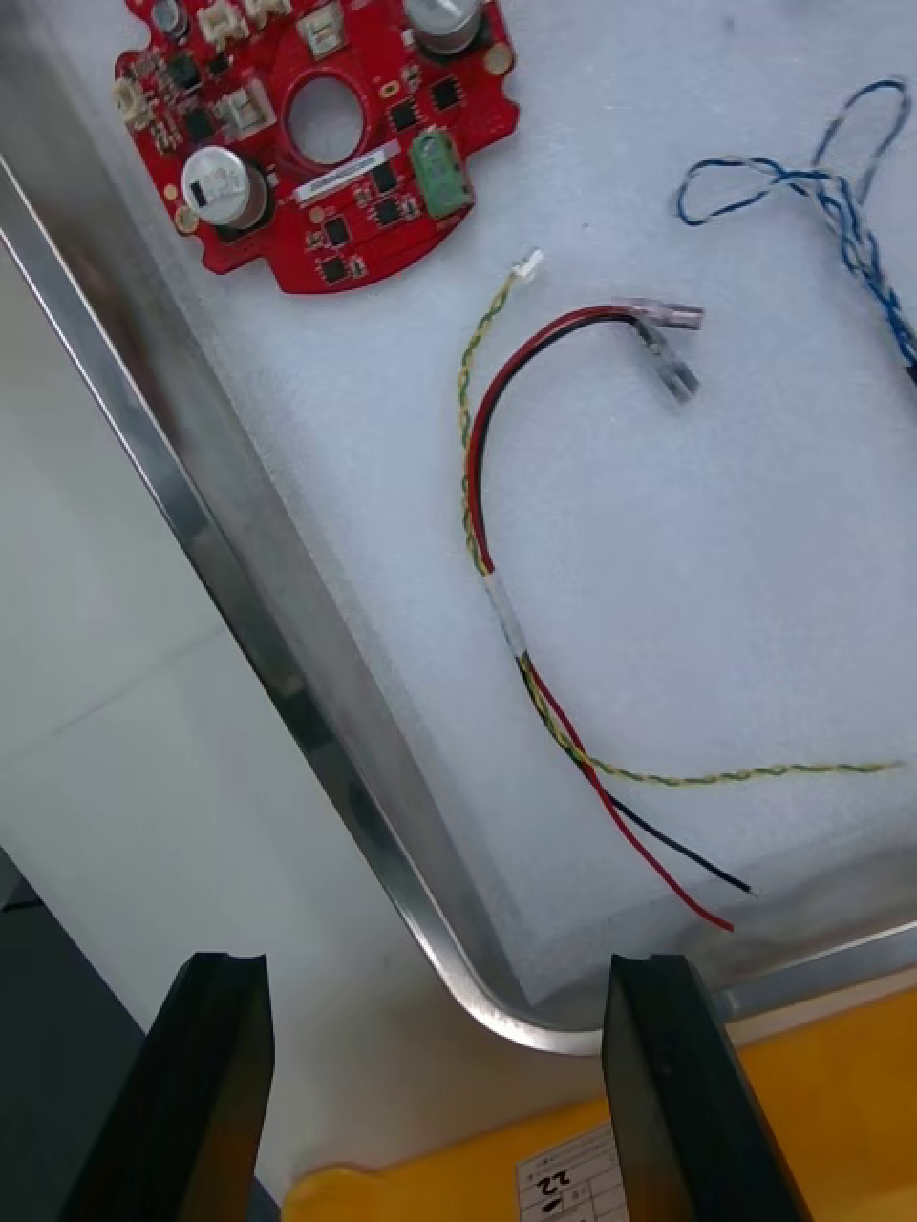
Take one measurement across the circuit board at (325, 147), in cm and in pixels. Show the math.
Real size ≈ 8.5 cm
Edge pixels: (136, 147), (486, 147)
Size in pixels = 486 − 136 = 350 px
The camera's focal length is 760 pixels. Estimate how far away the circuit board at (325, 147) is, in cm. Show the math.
Distance from the camera = focal length × real size / size in pixels = 760 × 8.5 / 350 = 18.5 cm
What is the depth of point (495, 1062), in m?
0.258
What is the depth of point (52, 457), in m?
0.222
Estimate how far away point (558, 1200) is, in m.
0.223
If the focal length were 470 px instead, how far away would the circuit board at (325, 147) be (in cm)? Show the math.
Distance from the camera = focal length × real size / size in pixels = 470 × 8.5 / 350 = 11.4 cm
